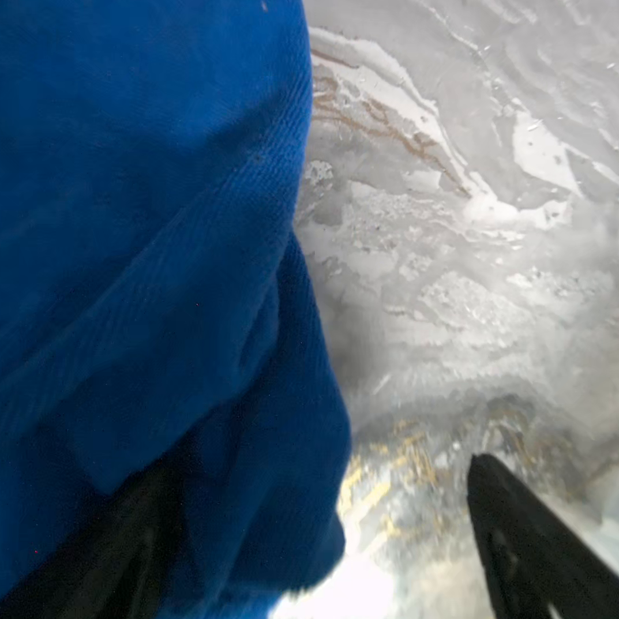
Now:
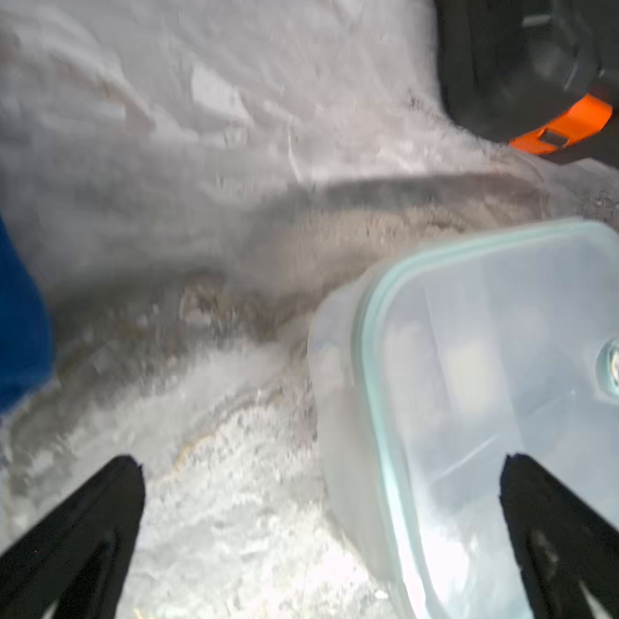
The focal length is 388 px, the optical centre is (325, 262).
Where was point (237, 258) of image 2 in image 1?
[549, 383]
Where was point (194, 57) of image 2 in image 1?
[518, 101]
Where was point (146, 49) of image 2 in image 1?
[467, 92]
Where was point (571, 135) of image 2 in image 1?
out of view
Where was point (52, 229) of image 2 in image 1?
[356, 335]
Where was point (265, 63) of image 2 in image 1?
[600, 106]
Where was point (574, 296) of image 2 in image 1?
out of view
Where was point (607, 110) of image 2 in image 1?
out of view
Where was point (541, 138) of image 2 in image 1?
out of view
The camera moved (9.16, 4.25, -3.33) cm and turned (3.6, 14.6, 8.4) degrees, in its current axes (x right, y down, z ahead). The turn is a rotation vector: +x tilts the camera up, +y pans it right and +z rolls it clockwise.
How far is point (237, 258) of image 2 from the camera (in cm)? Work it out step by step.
In image 1: (549, 383)
Lens distortion: small, but non-square pixels can throw off triangulation
Depth ≈ 18.7 cm
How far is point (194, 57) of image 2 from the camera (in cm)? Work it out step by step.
In image 1: (518, 101)
Lens distortion: small, but non-square pixels can throw off triangulation
Depth ≈ 19.6 cm
